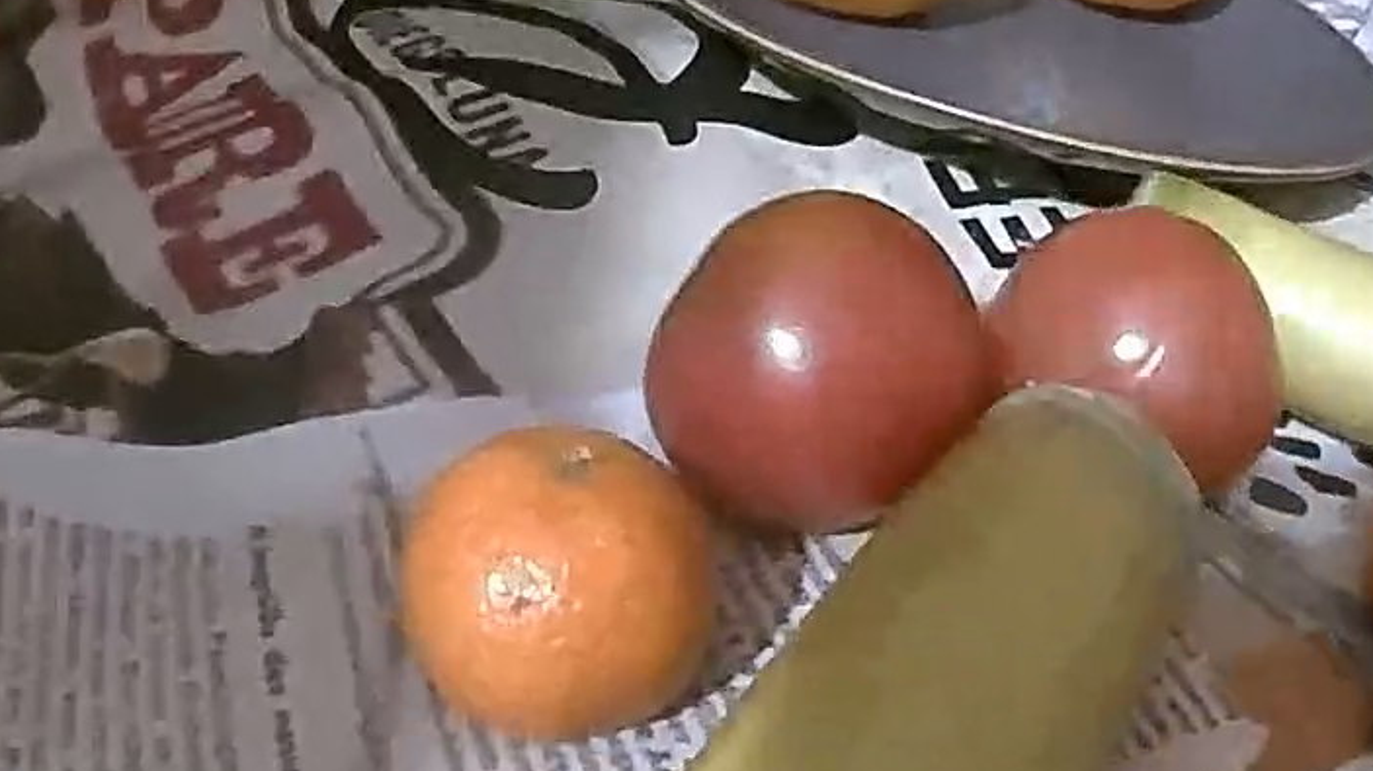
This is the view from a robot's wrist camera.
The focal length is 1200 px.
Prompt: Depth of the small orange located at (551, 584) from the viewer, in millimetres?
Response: 125 mm

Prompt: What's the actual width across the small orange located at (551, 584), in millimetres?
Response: 35 mm

